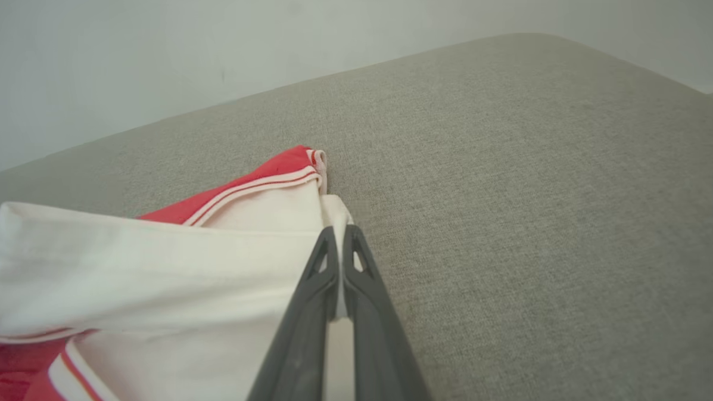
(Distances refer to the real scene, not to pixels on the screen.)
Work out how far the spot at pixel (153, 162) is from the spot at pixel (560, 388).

about 32.1 cm

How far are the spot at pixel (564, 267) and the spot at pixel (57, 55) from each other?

about 73.5 cm

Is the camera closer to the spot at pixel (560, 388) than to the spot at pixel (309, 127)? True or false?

true

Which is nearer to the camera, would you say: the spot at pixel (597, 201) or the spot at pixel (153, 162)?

the spot at pixel (597, 201)

